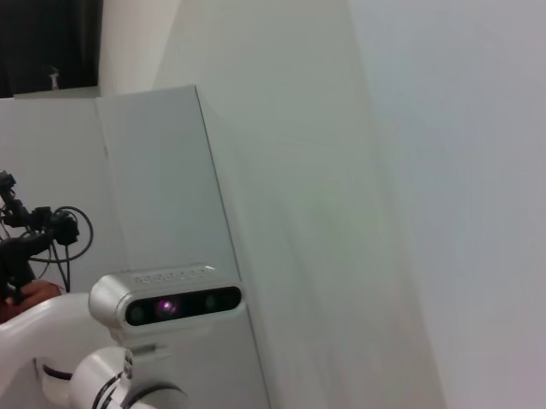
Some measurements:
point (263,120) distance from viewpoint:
1.325 meters
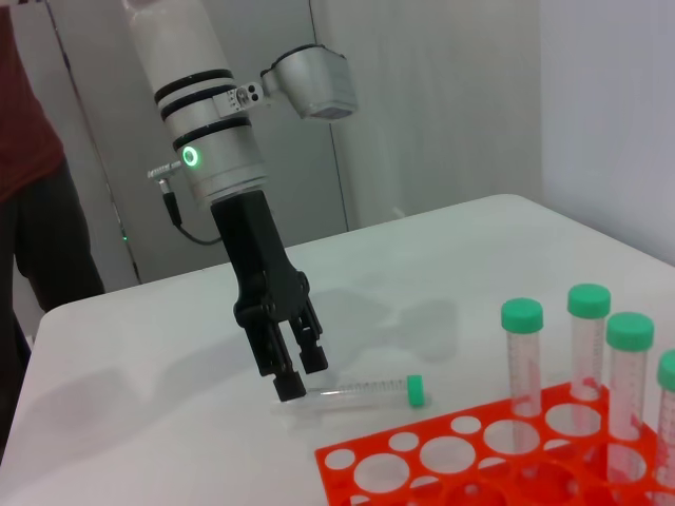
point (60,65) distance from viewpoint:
1.607 meters
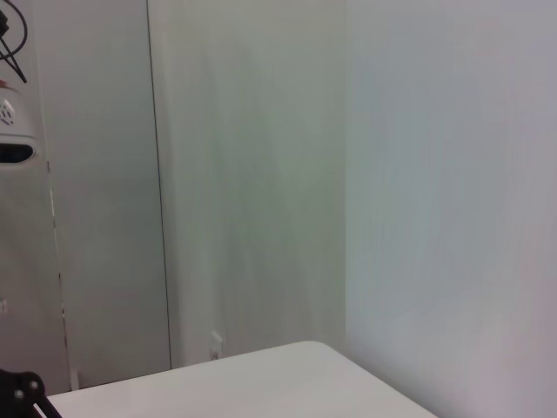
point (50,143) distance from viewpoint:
1.474 meters
